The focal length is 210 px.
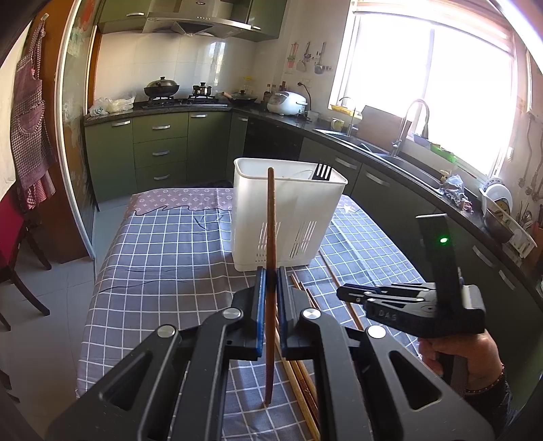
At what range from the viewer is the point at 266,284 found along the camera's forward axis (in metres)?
0.116

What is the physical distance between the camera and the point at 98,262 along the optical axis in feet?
3.244

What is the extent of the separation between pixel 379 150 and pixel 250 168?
120.3cm

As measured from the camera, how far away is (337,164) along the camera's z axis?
994 mm

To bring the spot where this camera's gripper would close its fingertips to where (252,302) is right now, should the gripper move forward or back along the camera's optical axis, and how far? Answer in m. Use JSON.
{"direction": "back", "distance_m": 0.042}

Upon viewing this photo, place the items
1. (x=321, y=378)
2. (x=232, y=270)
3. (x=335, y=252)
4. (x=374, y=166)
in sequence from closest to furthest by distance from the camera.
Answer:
(x=321, y=378), (x=232, y=270), (x=335, y=252), (x=374, y=166)

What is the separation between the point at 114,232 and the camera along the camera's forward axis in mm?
1230

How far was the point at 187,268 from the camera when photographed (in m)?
0.295

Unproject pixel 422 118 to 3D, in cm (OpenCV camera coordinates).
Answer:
(104.5, -70.7, 101.3)

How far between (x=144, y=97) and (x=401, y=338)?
7.591 ft

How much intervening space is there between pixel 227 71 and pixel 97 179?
170.5 cm

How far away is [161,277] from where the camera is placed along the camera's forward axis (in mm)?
269

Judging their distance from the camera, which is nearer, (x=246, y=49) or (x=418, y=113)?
(x=418, y=113)

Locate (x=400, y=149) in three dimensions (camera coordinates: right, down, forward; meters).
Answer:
(0.863, -0.481, 1.125)

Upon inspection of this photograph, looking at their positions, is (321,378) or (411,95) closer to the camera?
(321,378)

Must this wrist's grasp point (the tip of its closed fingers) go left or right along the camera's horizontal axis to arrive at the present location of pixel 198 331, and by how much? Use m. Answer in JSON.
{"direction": "left", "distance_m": 0.027}

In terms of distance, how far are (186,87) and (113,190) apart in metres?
1.228

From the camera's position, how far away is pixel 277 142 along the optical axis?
51.69 inches

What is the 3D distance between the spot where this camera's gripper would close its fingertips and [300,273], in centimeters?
20.9

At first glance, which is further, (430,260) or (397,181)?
(397,181)

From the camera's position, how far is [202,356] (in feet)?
0.180

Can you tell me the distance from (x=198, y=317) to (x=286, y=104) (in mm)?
1655

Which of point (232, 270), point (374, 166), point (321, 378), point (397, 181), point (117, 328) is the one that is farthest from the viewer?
point (374, 166)

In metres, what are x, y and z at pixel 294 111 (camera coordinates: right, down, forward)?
(0.205, -0.920, 1.551)

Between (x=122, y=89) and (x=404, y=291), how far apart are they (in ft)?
7.485

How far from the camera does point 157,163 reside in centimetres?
151.2

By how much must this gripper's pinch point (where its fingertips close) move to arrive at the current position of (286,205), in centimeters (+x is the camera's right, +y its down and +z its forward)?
(2.0, -5.5, 12.1)
